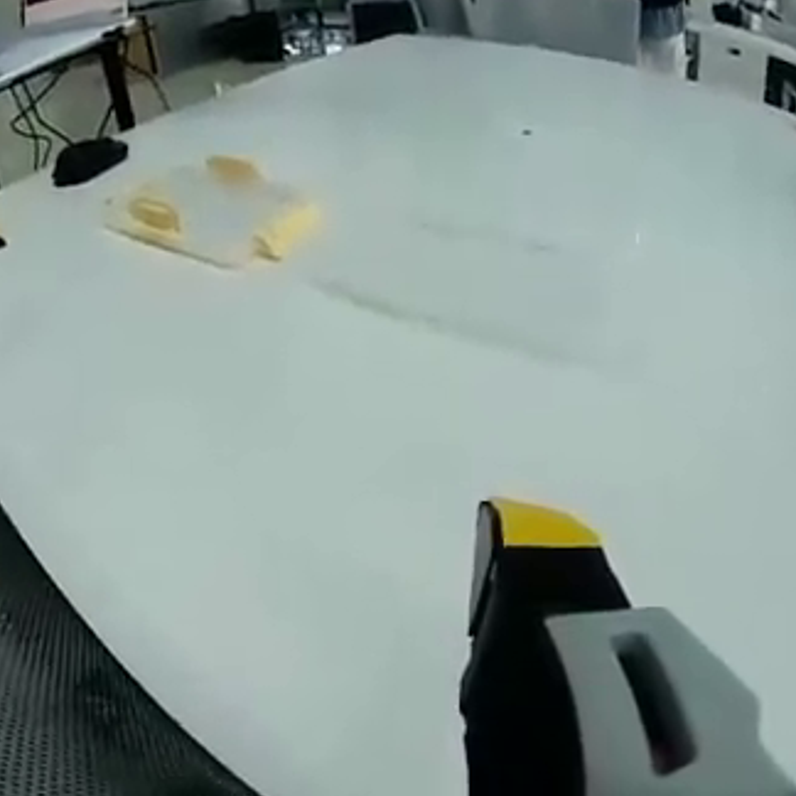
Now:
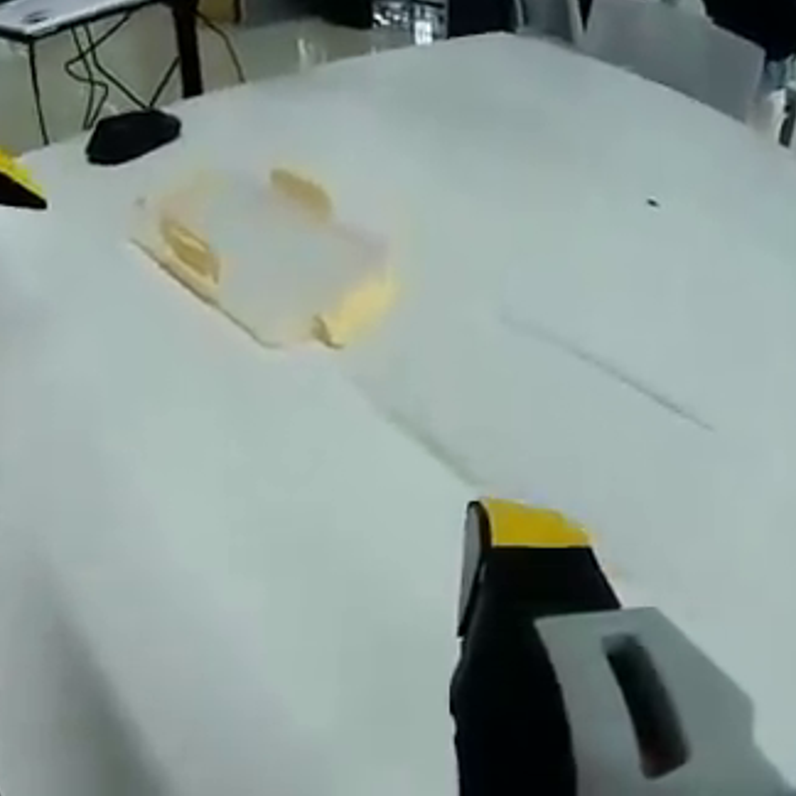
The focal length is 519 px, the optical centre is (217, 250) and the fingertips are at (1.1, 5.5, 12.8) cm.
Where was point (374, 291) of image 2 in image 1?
[300, 216]
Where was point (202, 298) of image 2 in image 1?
[167, 249]
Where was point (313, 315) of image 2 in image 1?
[256, 240]
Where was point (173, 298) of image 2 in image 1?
[143, 255]
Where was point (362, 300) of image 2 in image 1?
[292, 224]
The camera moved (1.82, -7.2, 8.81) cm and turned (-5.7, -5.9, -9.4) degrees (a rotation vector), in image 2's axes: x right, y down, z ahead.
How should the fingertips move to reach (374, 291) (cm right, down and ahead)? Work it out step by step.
In image 1: (300, 216)
Lens distortion: small
Corrected for the turn = (300, 216) rotated by (5.7, 5.9, 9.4) degrees = (366, 181)
Disparity in y = 181 - 291 = -110 px
Pixels from centre = 181 - 250 = -69 px
Depth = (focal length * move down - pixels from centre * move ahead) / disparity = (519 * (-7.2) - (-69) * 8.81) / (-110) = (-3736.8 - (-607.89)) / (-110) = -3128.91 / (-110) = 28.4 cm
Right of the camera ≈ 9.0 cm
Down from the camera ≈ 2.3 cm
Offset = (right, down, depth) - fingertips = (9.0, 2.3, 28.4) - (1.1, 5.5, 12.8) = (7.9, -3.2, 15.6) cm
Would closing now pinch that exact spot? no
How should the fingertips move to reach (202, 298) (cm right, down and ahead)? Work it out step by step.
In image 1: (167, 249)
Lens distortion: small
Corrected for the turn = (167, 249) rotated by (5.7, 5.9, 9.4) degrees = (225, 194)
Disparity in y = 194 - 298 = -104 px
Pixels from centre = 194 - 250 = -56 px
Depth = (focal length * move down - pixels from centre * move ahead) / disparity = (519 * (-7.2) - (-56) * 8.81) / (-104) = (-3736.8 - (-493.36)) / (-104) = -3243.44 / (-104) = 31.2 cm
Right of the camera = (x - centre x) * depth / focal length = (202 - 217) * 31.2 / 519 = -0.9 cm
Down from the camera = (y - centre y) * depth / focal length = (298 - 250) * 31.2 / 519 = 2.9 cm
Offset = (right, down, depth) - fingertips = (-0.9, 2.9, 31.2) - (1.1, 5.5, 12.8) = (-2.0, -2.6, 18.4) cm
Would closing now pinch that exact spot? no
